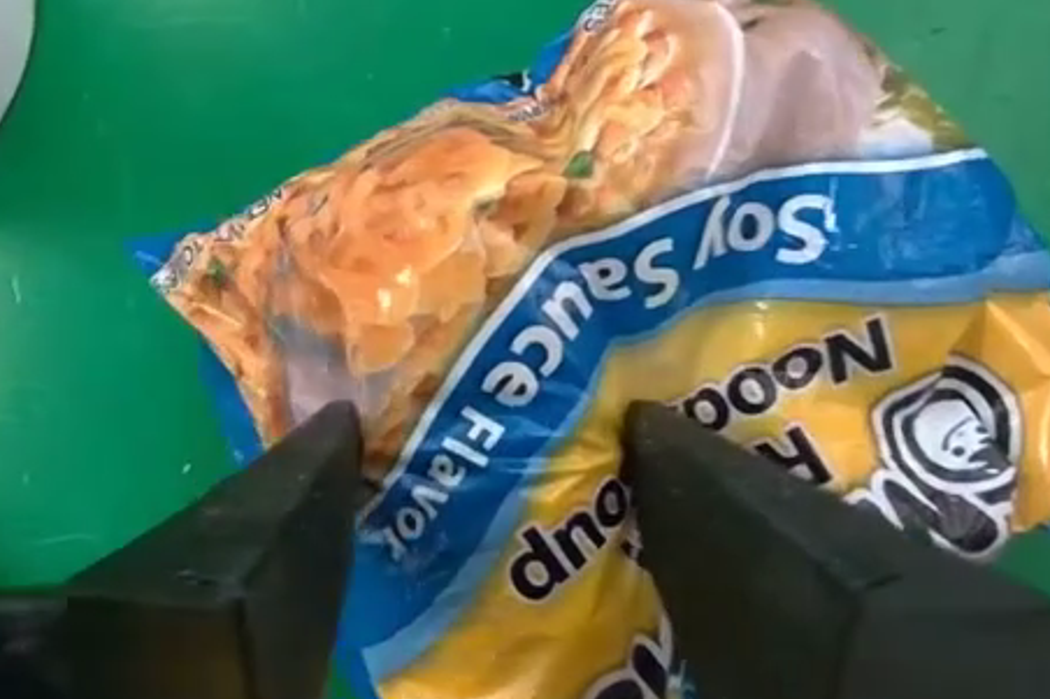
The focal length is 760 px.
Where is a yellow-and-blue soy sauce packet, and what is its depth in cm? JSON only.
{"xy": [653, 344], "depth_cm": 10.0}
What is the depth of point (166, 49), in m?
0.165
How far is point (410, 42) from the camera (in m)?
0.154
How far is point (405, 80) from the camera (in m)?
0.153
